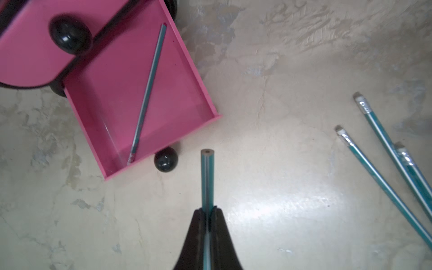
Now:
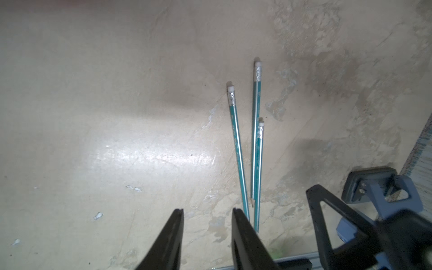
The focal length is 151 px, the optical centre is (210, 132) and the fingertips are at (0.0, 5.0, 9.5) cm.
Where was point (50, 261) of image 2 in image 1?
out of view
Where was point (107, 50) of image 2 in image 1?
[235, 148]
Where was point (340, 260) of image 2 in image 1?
out of view
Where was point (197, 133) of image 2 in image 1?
[325, 183]
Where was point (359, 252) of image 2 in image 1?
out of view
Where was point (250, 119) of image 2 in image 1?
[381, 149]
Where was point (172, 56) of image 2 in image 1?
[277, 131]
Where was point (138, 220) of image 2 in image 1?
out of view
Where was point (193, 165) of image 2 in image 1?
[335, 216]
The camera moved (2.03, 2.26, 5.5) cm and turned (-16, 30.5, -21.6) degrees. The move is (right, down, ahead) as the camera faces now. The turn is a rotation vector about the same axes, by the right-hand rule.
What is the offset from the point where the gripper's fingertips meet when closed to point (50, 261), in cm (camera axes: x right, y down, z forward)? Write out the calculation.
Same point in image 1: out of view, so can't triangulate
Estimated depth ≈ 17.0 cm
Right of the camera ≈ -18.0 cm
Down from the camera ≈ 13.7 cm
Offset = (right, down, depth) − fingertips = (-18.0, 13.7, 17.0) − (0.0, 5.0, 9.5) = (-18.0, 8.7, 7.5) cm
Between the fingers? no
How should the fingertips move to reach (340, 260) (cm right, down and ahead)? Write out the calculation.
Same point in image 1: out of view, so can't triangulate
Estimated depth ≈ 15.5 cm
Right of the camera ≈ 13.4 cm
Down from the camera ≈ 12.3 cm
Offset = (right, down, depth) − fingertips = (13.4, 12.3, 15.5) − (0.0, 5.0, 9.5) = (13.4, 7.3, 6.0) cm
Between the fingers? no
